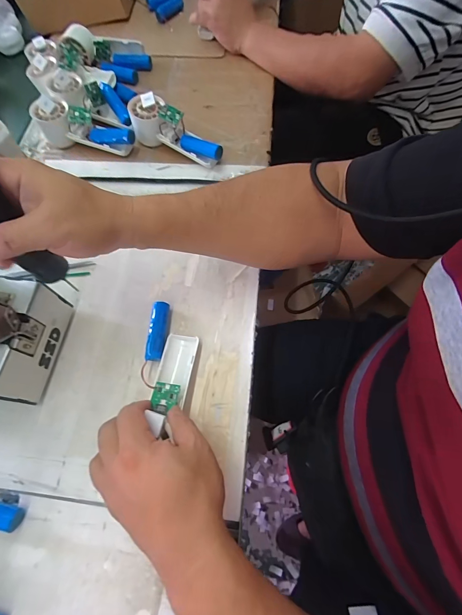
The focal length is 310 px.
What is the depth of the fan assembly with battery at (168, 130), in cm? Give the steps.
Edges: (129, 101), (219, 162)
Actual size ≈ 17.2 cm
Apparent size = sqrt((219 - 129)^2 + (162 - 101)^2) = 109 px
Depth = focal length * actual size / apparent size = 310 * 17.2 / 109 = 48.9 cm
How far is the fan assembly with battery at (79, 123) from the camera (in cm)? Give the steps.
Edges: (29, 113), (131, 150)
Actual size ≈ 17.6 cm
Apparent size = sqrt((131 - 29)^2 + (150 - 113)^2) = 109 px
Depth = focal length * actual size / apparent size = 310 * 17.6 / 109 = 50.1 cm
